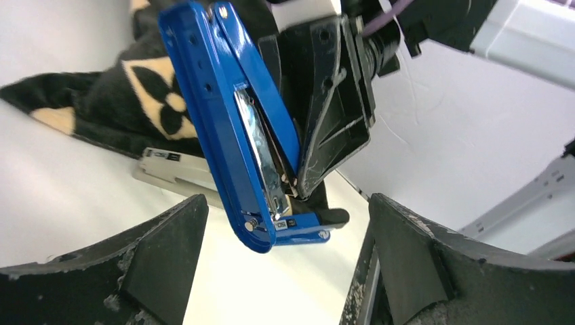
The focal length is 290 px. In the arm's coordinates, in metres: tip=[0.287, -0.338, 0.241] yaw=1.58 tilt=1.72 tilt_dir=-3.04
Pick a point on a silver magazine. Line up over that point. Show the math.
Silver magazine: at (261, 149)
Spot straight below the gripper: below the image
Error right in the image ≈ -0.014 m
Error up in the image ≈ 0.042 m
Image right, in the arm's axes = (cos(yaw), sin(yaw)) = (cos(1.58), sin(1.58)) = (-0.009, 1.000)
Image up, in the arm's axes = (-sin(yaw), cos(yaw)) = (-1.000, -0.009)
Move = error right × image right + error up × image up = -0.014 × (-0.009, 1.000) + 0.042 × (-1.000, -0.009) = (-0.042, -0.014) m
Goal = tip + move = (0.287, -0.338) + (-0.042, -0.014) = (0.245, -0.352) m
Distance to move = √((-0.042)² + (-0.014)²) = 0.044 m
Already lined up (within 0.02 m)? 0.044 ≥ 0.02, so no
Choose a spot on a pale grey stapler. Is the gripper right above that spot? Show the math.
Pale grey stapler: at (176, 169)
Spot straight below the gripper: below the image
Error right in the image ≈ -0.044 m
Error up in the image ≈ 0.174 m
Image right, in the arm's axes = (cos(yaw), sin(yaw)) = (cos(1.58), sin(1.58)) = (-0.009, 1.000)
Image up, in the arm's axes = (-sin(yaw), cos(yaw)) = (-1.000, -0.009)
Move = error right × image right + error up × image up = -0.044 × (-0.009, 1.000) + 0.174 × (-1.000, -0.009) = (-0.174, -0.046) m
Goal = tip + move = (0.287, -0.338) + (-0.174, -0.046) = (0.113, -0.384) m
Distance to move = √((-0.174)² + (-0.046)²) = 0.180 m
Lined up (within 0.02 m)? 0.180 ≥ 0.02, so no
